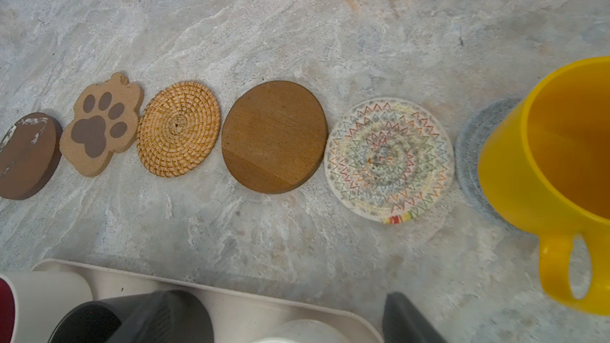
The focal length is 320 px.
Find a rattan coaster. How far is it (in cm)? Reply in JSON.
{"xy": [181, 118], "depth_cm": 36.5}
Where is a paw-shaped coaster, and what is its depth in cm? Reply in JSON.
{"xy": [101, 131], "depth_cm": 39.5}
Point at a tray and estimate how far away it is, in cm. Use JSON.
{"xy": [248, 316], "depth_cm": 27.4}
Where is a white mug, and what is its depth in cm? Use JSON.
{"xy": [6, 314], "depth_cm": 29.4}
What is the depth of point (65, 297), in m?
0.298
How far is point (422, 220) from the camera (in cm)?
26.0
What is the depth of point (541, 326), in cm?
21.8
